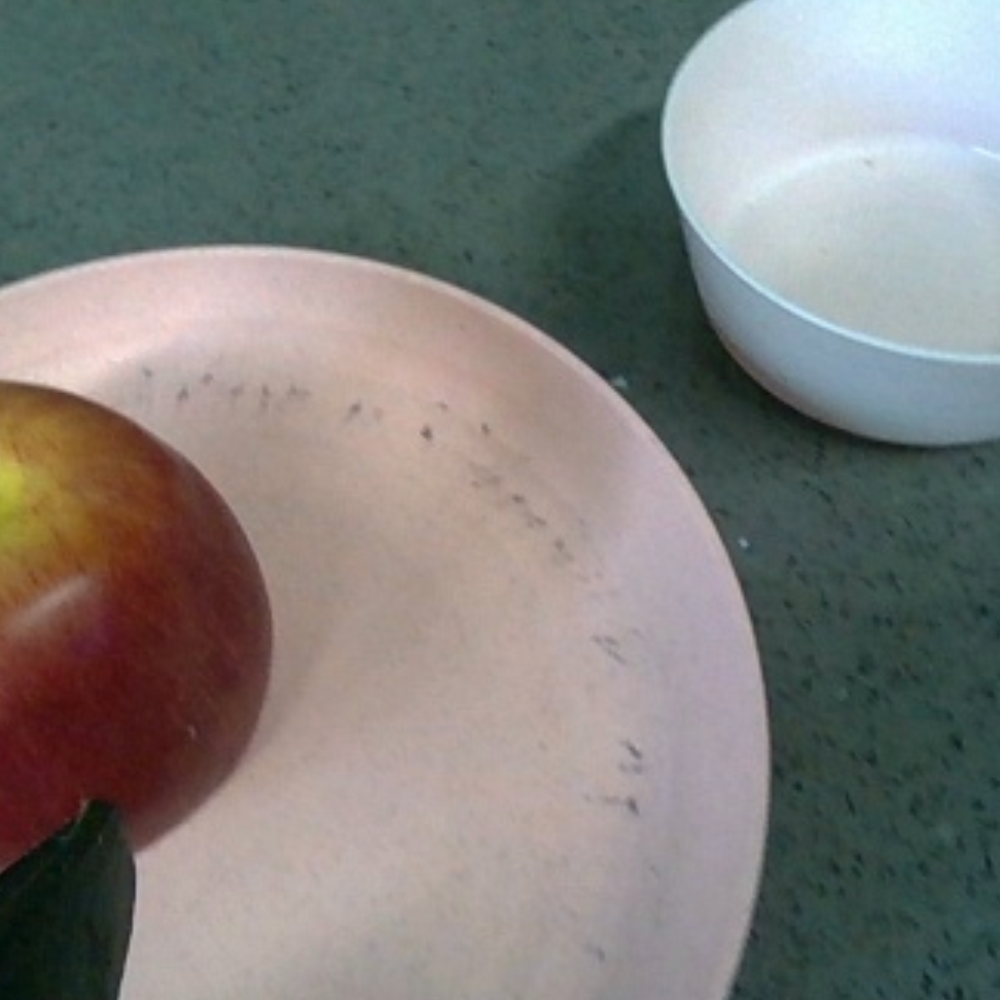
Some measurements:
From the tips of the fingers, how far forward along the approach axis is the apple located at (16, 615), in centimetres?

The apple located at (16, 615): 7.0 centimetres.

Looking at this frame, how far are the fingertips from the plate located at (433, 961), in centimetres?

Approximately 12.1 centimetres.

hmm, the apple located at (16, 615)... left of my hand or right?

Looks like left.

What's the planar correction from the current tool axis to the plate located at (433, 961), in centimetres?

It's 2.1 centimetres left and 9.2 centimetres down.

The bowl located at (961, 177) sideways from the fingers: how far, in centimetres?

Around 10.4 centimetres right.

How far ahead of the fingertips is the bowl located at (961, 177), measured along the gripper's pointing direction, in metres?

Close to 0.233 metres.

